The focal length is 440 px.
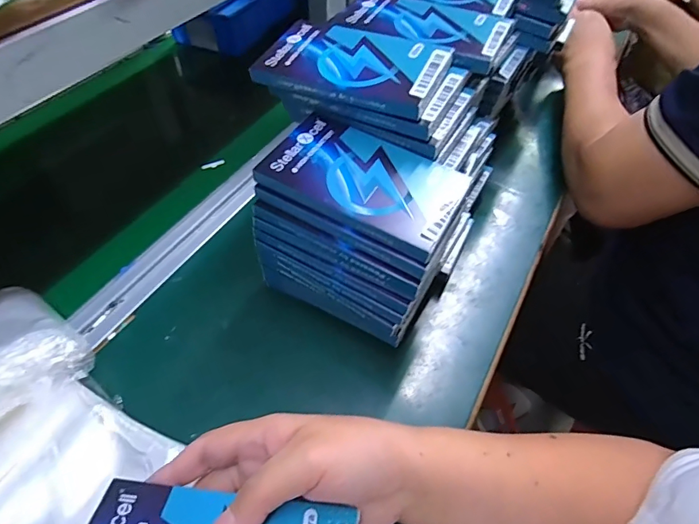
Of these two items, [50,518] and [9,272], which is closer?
[50,518]

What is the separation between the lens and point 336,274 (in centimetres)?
32.6

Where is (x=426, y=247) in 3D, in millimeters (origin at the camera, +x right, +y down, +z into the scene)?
(47, -9, 273)

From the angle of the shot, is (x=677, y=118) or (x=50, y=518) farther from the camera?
(x=677, y=118)

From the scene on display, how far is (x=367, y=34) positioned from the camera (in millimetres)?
343

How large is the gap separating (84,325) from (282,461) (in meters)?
0.264

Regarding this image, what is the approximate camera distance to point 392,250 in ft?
0.933

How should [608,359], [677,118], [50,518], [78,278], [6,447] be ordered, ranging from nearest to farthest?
[50,518]
[6,447]
[677,118]
[78,278]
[608,359]

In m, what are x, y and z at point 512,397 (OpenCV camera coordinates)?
(0.376, 0.310, 1.017)

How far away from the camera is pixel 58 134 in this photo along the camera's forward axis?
27.22 inches

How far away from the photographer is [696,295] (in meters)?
0.440

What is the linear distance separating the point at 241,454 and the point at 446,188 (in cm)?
20.9

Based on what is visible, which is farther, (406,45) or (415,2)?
(415,2)

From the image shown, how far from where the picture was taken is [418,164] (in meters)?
0.315

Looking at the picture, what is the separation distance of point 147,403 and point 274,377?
0.097 metres

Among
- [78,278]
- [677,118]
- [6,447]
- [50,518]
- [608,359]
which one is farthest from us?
[608,359]

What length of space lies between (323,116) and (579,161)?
28.6 cm

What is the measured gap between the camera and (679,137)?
0.360 metres

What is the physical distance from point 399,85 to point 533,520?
287 mm

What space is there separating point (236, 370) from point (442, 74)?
0.286 metres

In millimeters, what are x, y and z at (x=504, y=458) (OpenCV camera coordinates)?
(90, 114, 257)

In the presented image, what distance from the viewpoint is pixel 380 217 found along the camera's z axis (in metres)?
0.282

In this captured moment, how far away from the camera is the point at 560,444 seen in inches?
10.73
